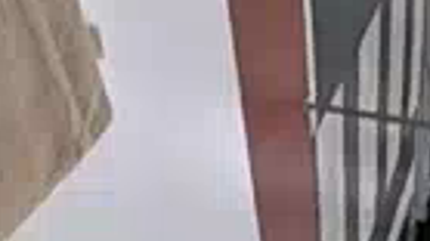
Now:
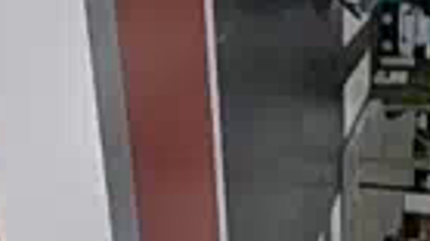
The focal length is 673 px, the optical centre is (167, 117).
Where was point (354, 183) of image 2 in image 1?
out of view
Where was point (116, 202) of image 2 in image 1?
out of view
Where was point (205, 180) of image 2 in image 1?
out of view
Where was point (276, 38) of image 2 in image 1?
out of view
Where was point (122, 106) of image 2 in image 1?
out of view
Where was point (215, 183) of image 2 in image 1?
out of view
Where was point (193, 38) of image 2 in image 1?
out of view
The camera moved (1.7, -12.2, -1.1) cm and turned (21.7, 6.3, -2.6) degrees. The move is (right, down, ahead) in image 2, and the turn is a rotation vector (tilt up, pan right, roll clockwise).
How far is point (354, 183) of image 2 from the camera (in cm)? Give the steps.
In image 1: out of view, so can't triangulate
Depth: about 676.7 cm
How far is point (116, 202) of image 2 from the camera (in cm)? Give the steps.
In image 1: out of view, so can't triangulate
Depth: about 229.0 cm
